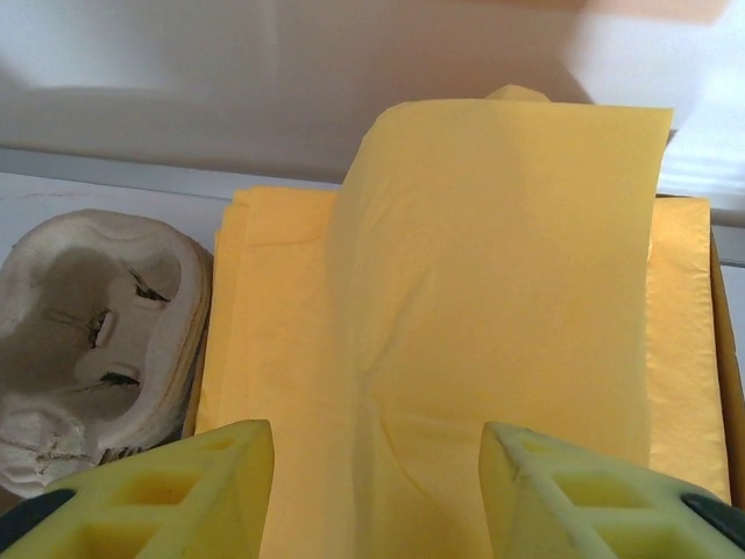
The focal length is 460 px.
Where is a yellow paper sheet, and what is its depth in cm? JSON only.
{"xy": [689, 451], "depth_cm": 16.2}
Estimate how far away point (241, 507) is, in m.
0.074
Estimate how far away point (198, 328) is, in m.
0.194
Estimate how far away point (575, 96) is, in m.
0.195
